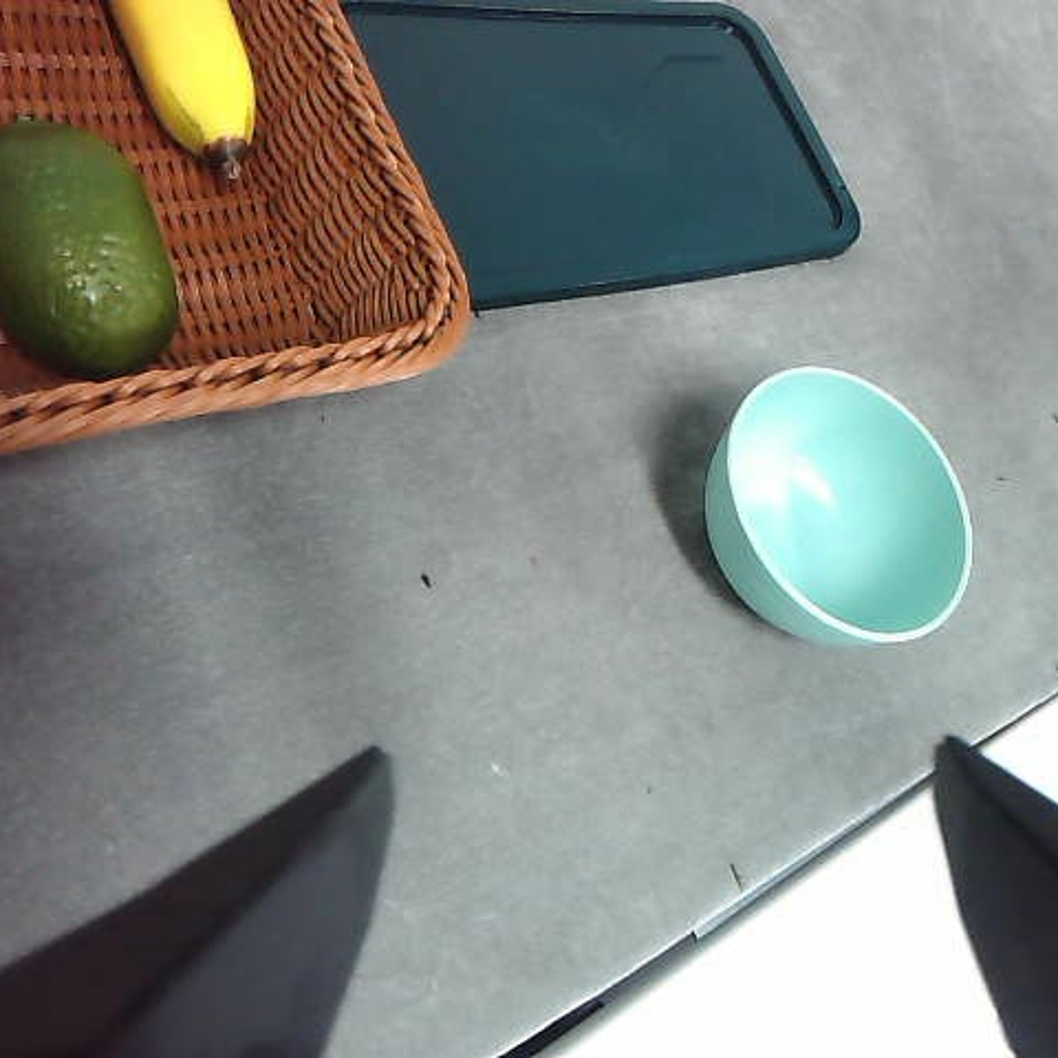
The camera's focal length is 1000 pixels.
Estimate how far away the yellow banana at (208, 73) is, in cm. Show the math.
Actual span: about 3.8 cm
Edges: (147, 100), (248, 56)
Span in pixels = sqrt((248 - 147)^2 + (100 - 56)^2) = 110 px
Depth = focal length * actual span / span in pixels = 1000 * 3.8 / 110 = 34.5 cm
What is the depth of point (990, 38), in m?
0.718
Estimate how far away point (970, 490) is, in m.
0.523
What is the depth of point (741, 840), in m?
0.382
